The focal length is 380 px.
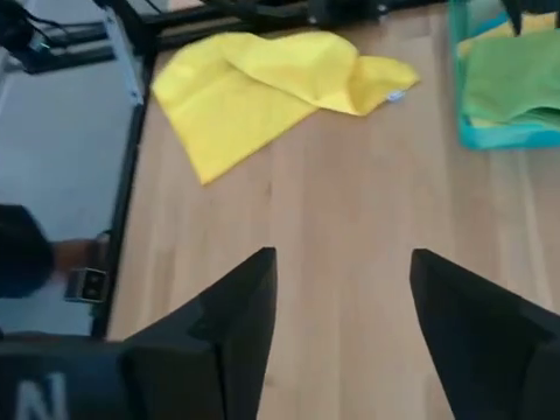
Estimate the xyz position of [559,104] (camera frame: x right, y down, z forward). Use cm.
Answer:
(29.7, -11.2, 38.2)

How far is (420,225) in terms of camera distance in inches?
18.25

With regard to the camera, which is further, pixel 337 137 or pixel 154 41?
pixel 154 41

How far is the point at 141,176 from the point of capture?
2.053ft

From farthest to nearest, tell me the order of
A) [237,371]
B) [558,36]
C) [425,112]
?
[425,112]
[558,36]
[237,371]

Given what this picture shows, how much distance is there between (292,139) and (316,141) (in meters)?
0.038

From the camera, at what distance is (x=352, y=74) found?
0.548 meters

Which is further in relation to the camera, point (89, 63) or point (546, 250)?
point (89, 63)

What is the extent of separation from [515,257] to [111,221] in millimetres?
575

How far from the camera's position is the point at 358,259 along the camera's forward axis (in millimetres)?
474

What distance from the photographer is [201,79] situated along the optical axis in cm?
63.4

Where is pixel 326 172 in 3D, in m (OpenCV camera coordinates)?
(0.065, -0.053, 0.527)

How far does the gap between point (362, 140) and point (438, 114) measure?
108mm

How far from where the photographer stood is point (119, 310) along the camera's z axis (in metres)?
0.556

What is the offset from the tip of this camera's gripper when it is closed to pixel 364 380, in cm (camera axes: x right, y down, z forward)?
(8.1, 17.8, 31.8)

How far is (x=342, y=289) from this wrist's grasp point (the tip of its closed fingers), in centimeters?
37.3

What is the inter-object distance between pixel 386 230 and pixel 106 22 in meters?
0.556

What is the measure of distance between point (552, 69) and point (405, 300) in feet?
1.417

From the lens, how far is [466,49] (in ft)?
1.473

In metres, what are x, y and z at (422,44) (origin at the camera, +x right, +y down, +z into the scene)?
(0.213, -0.246, 0.546)

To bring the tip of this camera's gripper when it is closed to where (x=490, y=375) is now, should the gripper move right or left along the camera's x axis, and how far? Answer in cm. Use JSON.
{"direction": "right", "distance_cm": 1.9}

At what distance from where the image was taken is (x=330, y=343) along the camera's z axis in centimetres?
45.1

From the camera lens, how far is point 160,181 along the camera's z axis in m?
0.610

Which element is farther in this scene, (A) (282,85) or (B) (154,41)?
(B) (154,41)

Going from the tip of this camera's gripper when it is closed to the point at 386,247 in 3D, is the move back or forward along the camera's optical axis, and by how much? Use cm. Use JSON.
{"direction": "forward", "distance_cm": 35.9}

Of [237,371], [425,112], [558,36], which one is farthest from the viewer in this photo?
[425,112]

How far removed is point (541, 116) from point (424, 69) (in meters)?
0.186
